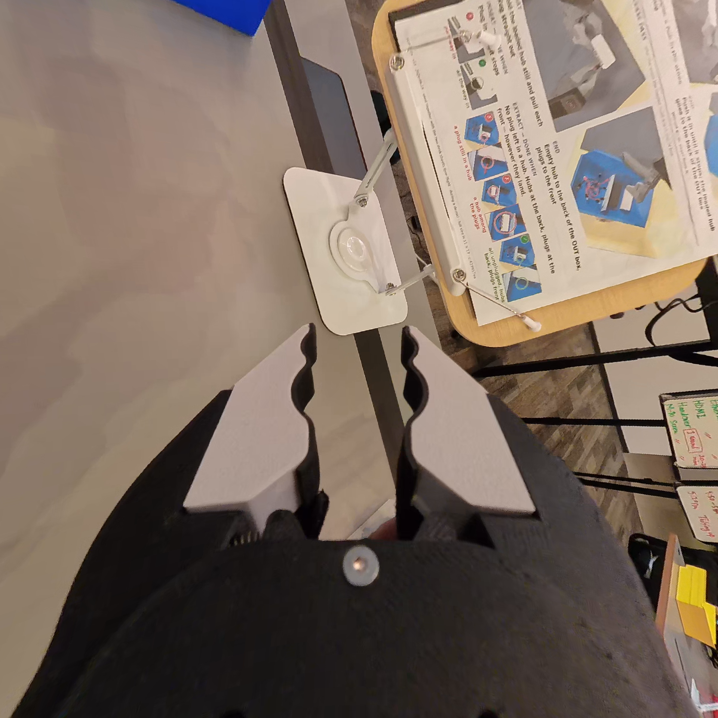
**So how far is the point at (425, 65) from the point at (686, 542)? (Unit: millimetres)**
6059

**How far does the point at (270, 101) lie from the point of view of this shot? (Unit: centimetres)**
38.9

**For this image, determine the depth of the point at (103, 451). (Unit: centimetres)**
23.9

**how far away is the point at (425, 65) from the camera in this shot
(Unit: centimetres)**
27.0

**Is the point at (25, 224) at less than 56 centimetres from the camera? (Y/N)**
Y.

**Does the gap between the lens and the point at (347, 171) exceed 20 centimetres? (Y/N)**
Y.

